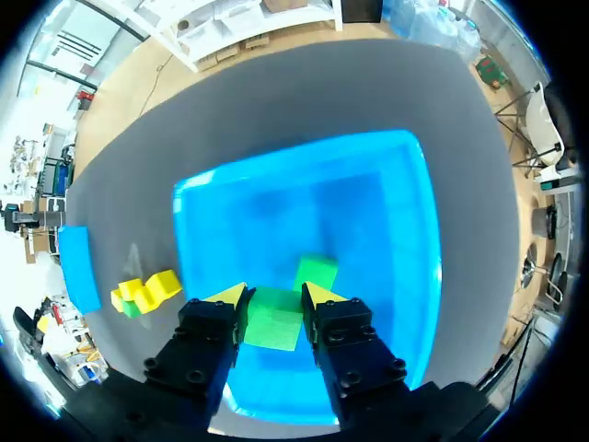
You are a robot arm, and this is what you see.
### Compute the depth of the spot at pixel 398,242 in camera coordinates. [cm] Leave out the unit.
14.5

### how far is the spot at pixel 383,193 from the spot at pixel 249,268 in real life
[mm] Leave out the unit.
144

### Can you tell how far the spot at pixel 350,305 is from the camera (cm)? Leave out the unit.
8.4

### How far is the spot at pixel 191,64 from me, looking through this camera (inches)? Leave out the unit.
38.2

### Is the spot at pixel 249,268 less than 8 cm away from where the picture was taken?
No

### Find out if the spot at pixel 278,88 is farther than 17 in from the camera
No

